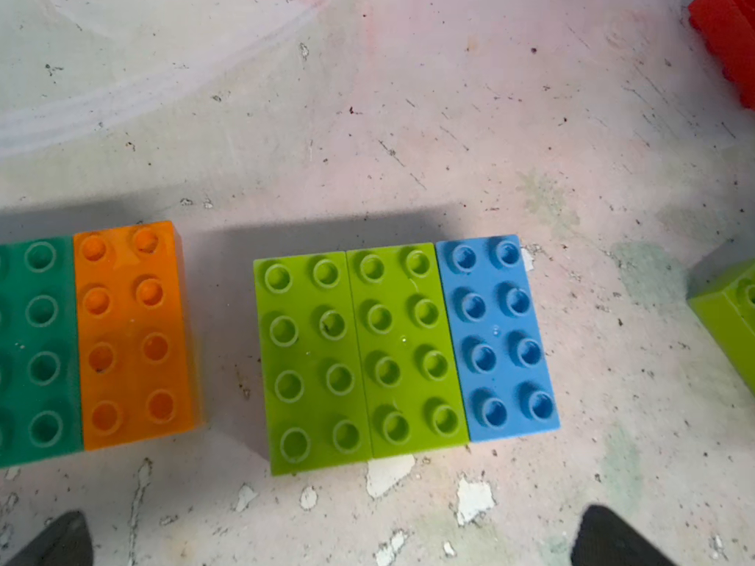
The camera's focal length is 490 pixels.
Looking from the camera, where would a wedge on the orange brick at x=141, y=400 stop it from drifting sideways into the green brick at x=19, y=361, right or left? Left.
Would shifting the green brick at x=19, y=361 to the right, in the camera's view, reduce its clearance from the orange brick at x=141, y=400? Yes.
